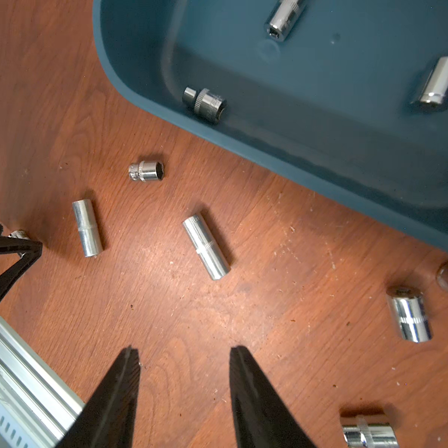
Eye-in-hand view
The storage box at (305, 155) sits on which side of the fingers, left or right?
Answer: Confirmed: right.
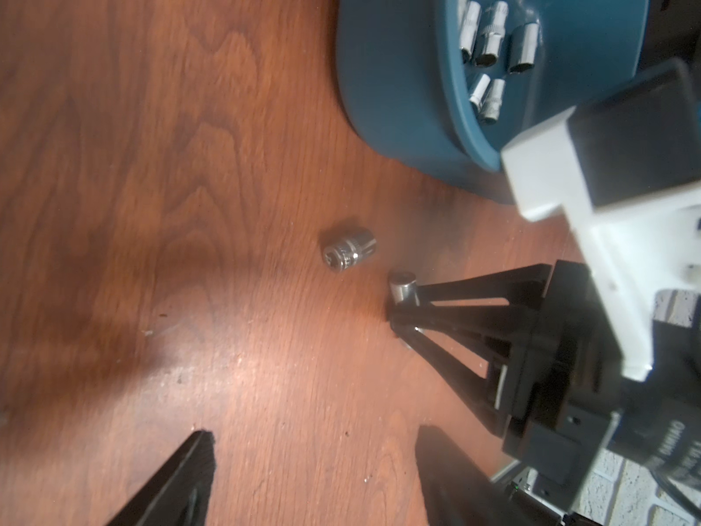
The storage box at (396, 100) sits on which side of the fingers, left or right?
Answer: Confirmed: right.
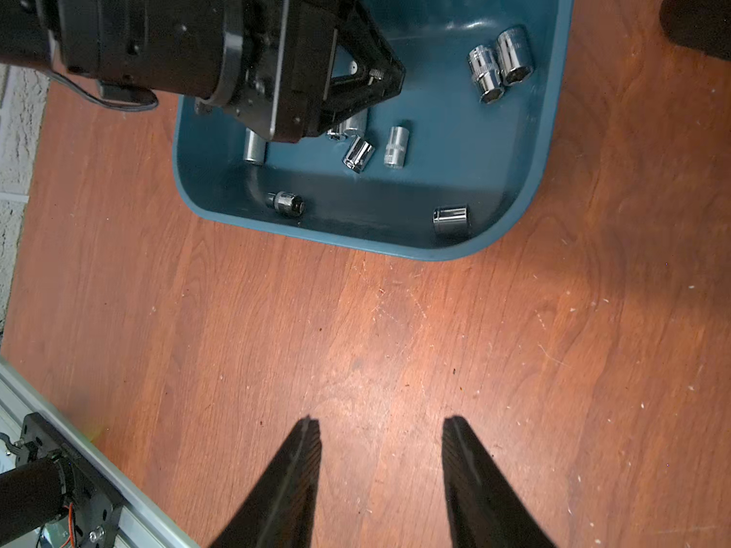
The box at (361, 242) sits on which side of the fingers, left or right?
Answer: Confirmed: left.
